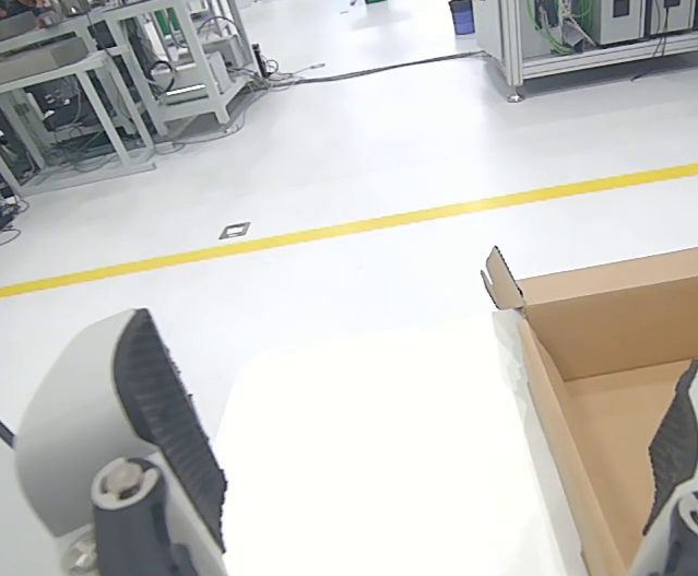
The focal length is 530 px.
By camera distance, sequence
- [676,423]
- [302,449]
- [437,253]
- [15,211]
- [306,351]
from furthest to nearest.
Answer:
[15,211] → [437,253] → [306,351] → [302,449] → [676,423]

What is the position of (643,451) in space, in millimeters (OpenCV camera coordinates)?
(193, 107, 313)

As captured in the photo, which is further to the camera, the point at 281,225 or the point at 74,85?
the point at 74,85

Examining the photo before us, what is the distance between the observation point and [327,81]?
4159mm

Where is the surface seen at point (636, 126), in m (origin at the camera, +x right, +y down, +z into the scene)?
(1.325, -0.757, 2.324)

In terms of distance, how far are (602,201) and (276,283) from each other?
4.104 ft

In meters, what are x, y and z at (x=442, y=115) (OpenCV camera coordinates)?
(0.531, -0.971, 2.988)

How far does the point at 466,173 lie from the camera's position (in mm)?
2327

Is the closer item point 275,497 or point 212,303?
point 275,497

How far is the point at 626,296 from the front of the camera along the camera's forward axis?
1.181ft

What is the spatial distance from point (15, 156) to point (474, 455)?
452.7 cm

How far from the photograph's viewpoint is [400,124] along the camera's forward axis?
3035 millimetres

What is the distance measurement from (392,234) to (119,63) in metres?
2.813

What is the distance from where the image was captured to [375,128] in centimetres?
306.9

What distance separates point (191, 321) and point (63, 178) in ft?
7.633

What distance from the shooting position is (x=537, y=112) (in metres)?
2.716

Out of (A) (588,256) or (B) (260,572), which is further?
(A) (588,256)

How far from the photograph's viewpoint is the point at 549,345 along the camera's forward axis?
374 millimetres

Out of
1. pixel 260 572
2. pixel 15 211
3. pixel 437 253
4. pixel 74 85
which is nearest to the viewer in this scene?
pixel 260 572

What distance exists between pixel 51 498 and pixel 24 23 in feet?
15.519

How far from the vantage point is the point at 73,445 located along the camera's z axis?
3.44 inches

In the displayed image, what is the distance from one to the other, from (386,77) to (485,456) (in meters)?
3.909

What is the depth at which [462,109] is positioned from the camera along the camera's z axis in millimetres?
2973
